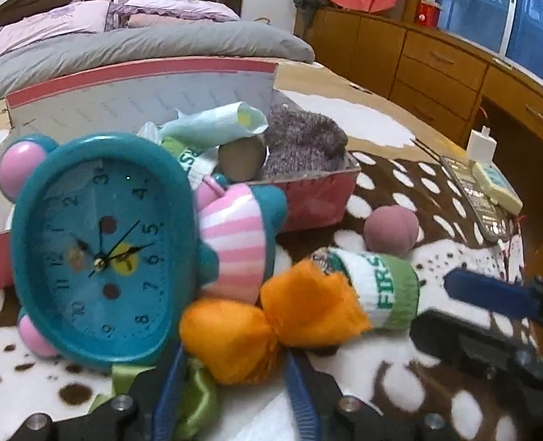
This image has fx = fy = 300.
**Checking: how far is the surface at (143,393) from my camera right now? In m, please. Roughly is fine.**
about 0.07 meters

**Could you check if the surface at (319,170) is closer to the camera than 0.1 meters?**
no

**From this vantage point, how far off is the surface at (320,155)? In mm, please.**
about 202 millimeters

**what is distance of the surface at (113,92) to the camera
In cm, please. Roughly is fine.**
about 23 centimeters

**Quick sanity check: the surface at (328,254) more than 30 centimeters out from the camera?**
no

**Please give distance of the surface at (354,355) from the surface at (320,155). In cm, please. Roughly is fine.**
about 13 centimeters

